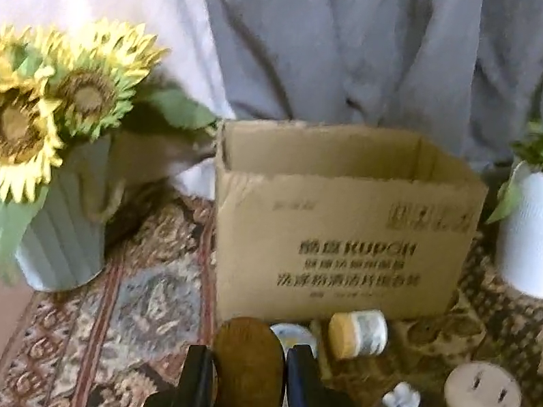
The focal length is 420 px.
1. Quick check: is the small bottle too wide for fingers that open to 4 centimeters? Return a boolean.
True
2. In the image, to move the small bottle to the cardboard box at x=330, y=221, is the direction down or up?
Up
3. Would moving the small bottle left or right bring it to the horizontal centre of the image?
Left
